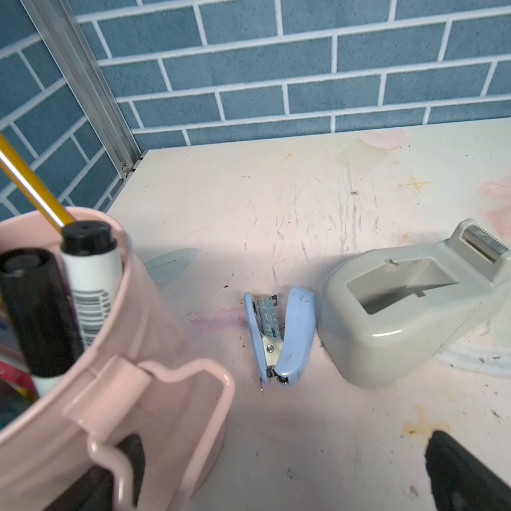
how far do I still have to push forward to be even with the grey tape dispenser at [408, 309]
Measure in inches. 2.4in
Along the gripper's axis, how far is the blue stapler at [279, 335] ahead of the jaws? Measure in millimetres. 77mm
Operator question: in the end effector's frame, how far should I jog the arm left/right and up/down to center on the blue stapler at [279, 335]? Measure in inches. left by 0.1in / down by 0.9in
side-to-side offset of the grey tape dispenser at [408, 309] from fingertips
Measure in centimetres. right by 6.3cm
